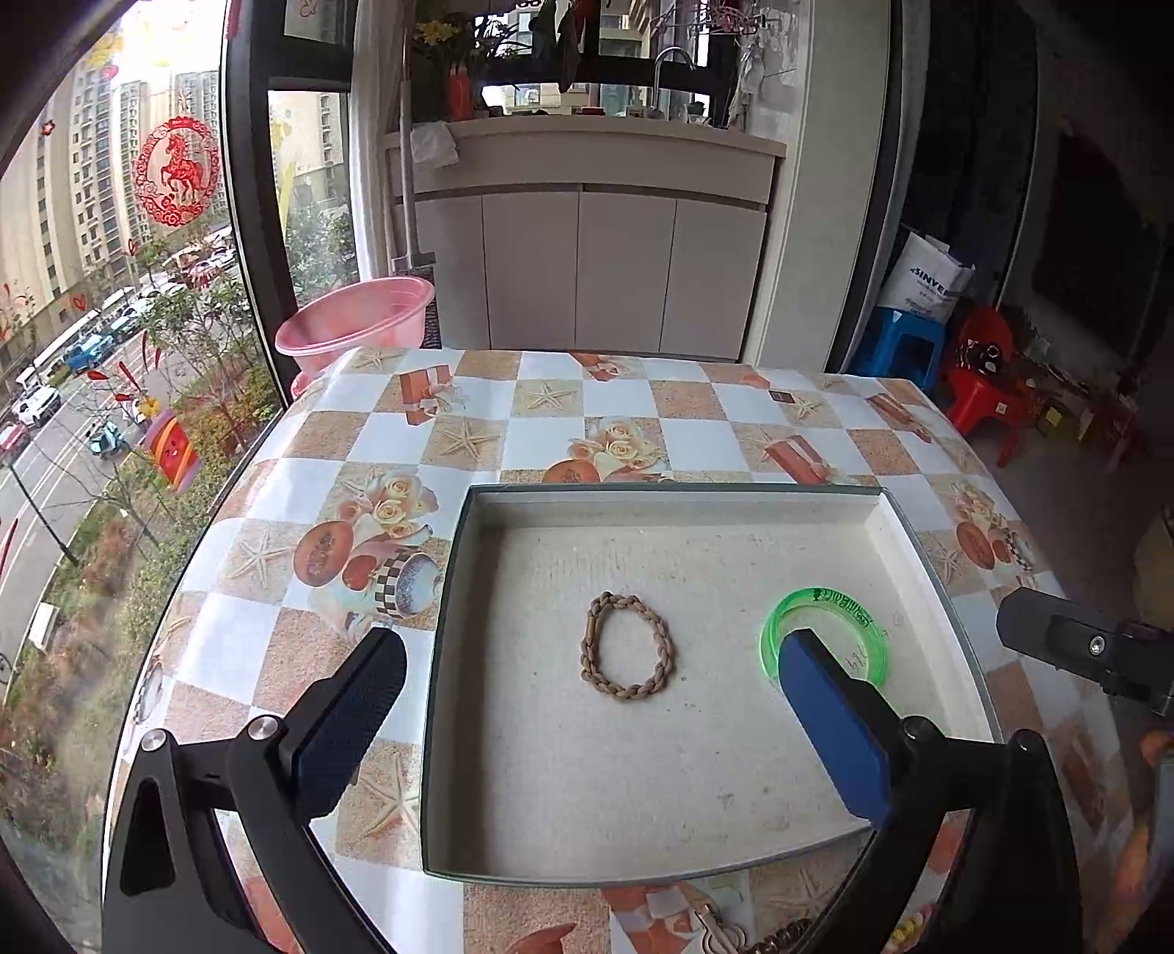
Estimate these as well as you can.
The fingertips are 4.0 in off the table.
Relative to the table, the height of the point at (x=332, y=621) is 0.0 in.
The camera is 8.6 in above the table.
